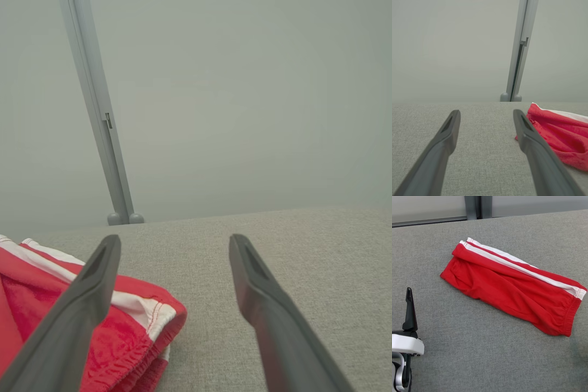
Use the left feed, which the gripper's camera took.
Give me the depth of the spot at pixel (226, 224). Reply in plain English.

Maybe 39.5 cm.

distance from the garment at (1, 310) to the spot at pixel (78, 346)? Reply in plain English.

It comes to 19.8 cm.

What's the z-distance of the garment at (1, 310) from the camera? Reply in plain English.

That's 20.0 cm.

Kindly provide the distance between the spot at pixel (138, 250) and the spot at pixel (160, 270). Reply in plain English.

Approximately 5.6 cm.

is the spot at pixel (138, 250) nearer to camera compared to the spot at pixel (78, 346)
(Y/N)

N

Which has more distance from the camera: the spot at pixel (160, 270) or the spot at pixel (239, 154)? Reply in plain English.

The spot at pixel (239, 154) sits farther back.

